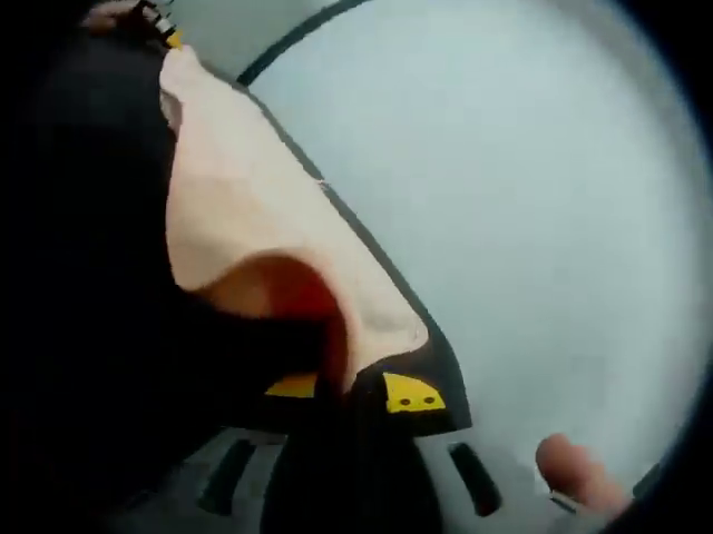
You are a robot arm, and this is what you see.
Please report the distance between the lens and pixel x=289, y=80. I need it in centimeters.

About 65.5 centimetres.

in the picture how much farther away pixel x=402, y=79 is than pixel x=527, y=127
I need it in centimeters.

About 9.1 centimetres.

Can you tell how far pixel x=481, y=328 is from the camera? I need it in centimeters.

About 54.7 centimetres.

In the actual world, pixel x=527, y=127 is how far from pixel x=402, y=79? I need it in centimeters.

About 40.3 centimetres.

